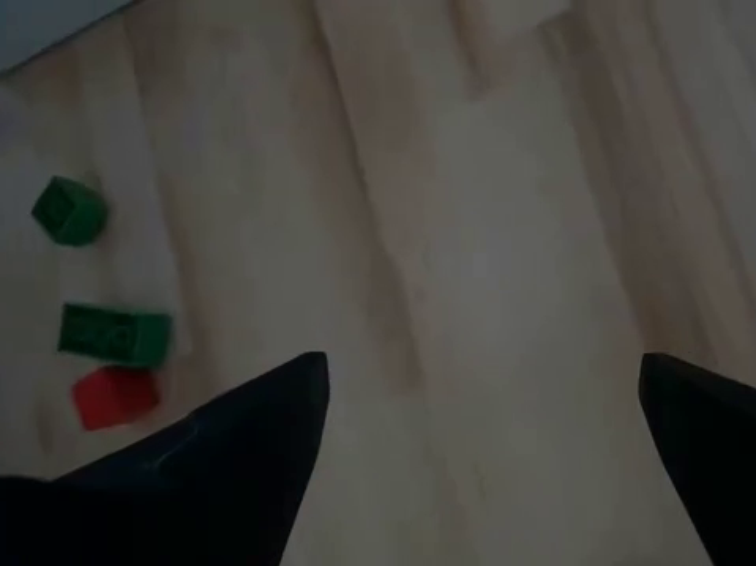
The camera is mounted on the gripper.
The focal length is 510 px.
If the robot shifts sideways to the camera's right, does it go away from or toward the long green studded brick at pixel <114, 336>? away from
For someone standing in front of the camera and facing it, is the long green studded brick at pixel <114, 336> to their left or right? right
